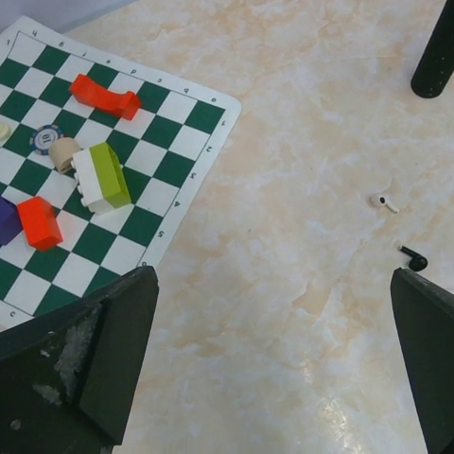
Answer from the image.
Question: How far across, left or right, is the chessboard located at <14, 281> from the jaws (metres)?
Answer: Close to 0.269 metres to the left.

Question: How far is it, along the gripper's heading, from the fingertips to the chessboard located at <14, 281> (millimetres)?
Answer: About 149 millimetres along the axis.

